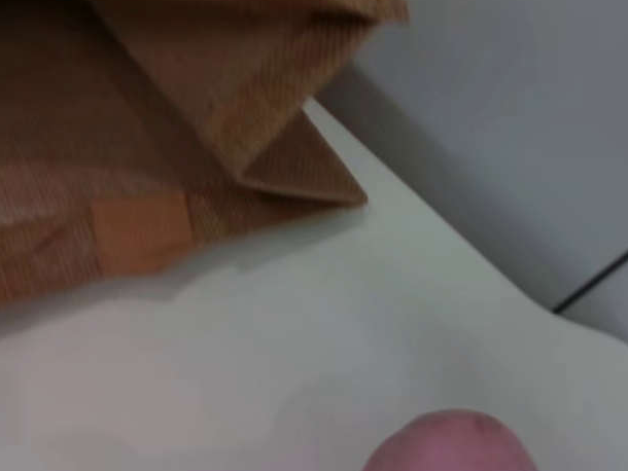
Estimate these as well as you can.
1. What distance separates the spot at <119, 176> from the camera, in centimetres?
26.6
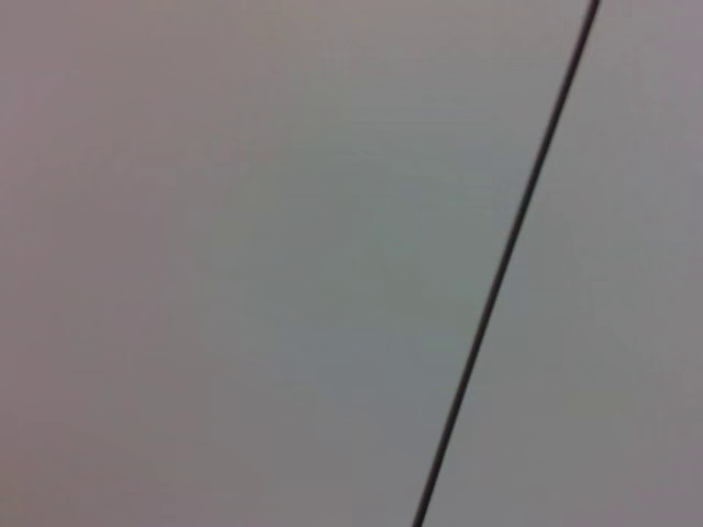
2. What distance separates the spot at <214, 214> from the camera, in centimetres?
34.4
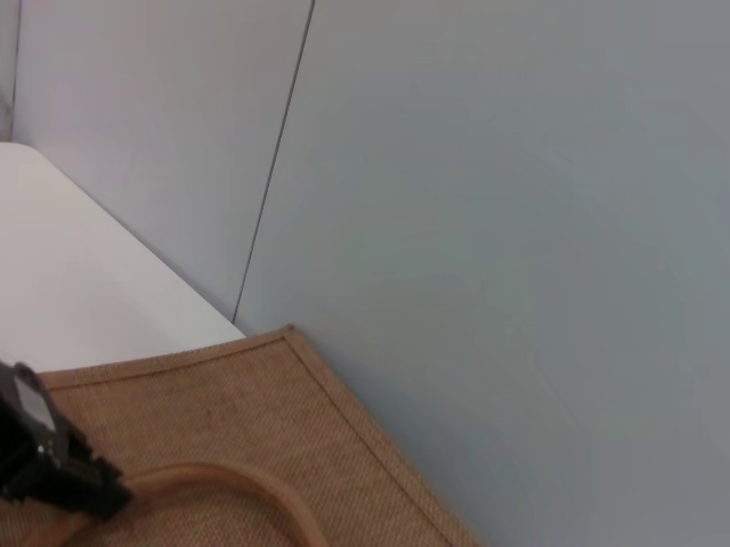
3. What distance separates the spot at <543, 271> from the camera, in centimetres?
37.6
